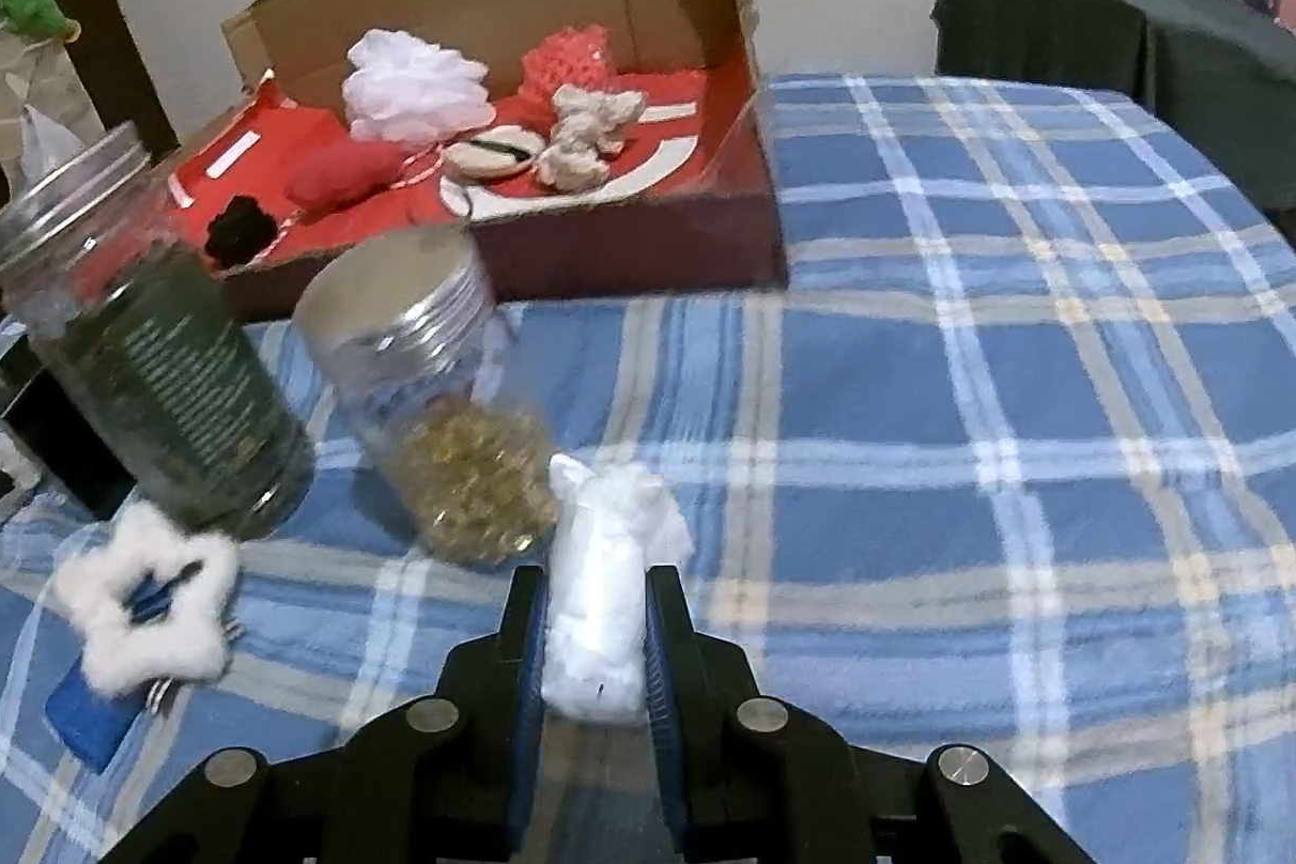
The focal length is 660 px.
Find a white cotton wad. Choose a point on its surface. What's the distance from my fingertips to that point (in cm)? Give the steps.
Where the fingertips would meet: at (595, 600), depth ~ 12.9 cm
White cotton wad: at (601, 592), depth ~ 10.7 cm
Ahead = object depth - fingertip depth = 10.7 - 12.9 = -2.2 cm
Right of the fingertips ~ 0.1 cm
Down from the fingertips ~ -0.8 cm
Total distance = sqrt(ahead**2 + right**2 + down**2) = sqrt((-2.2)**2 + 0.1**2 + (-0.8)**2) = 2.3 cm
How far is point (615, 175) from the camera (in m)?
0.298
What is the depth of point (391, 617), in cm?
15.8
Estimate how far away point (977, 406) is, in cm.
16.3
